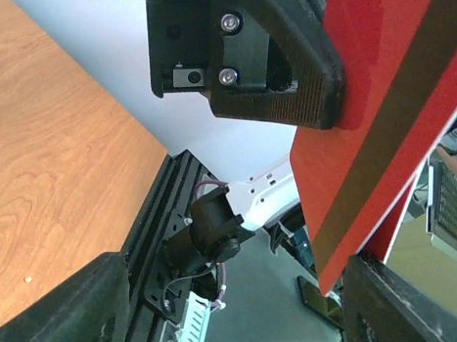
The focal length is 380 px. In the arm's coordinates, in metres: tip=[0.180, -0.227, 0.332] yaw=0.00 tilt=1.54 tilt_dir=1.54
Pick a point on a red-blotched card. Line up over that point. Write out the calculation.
Red-blotched card: pixel (414, 26)
Spot straight below the gripper: (233, 275)
Offset right in the picture ≈ -0.022 m (measured in the arm's xy plane; from this camera angle, the point appears right of the landing spot)
Offset up in the picture ≈ 0.001 m
Picture right, in the arm's axes = (cos(yaw), sin(yaw)) = (cos(0.00), sin(0.00)) = (1.000, 0.000)
Picture up, in the arm's axes = (-sin(yaw), cos(yaw)) = (0.000, 1.000)
Move = offset right × picture right + offset up × picture up = -0.022 × (1.000, 0.000) + 0.001 × (0.000, 1.000) = (-0.022, 0.001) m
Target = tip + move = (0.180, -0.227) + (-0.022, 0.001) = (0.158, -0.226) m
Length of the move = √((-0.022)² + 0.001²) = 0.022 m
Lined up already (within 0.02 m)? 0.022 ≥ 0.02, so no
